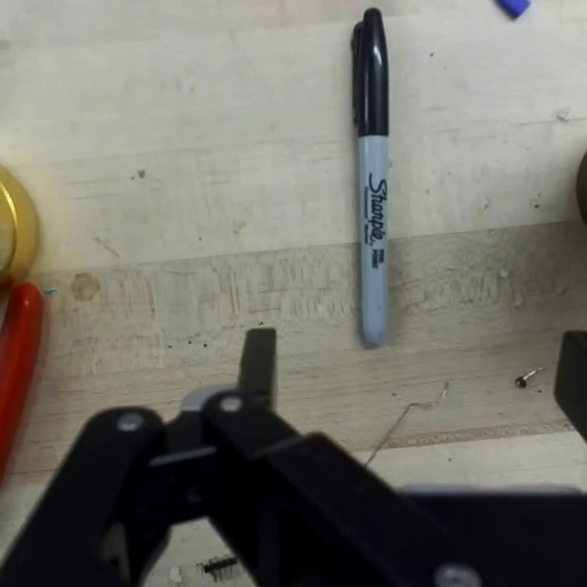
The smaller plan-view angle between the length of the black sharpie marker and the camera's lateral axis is 89 deg.
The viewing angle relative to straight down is 5 deg.
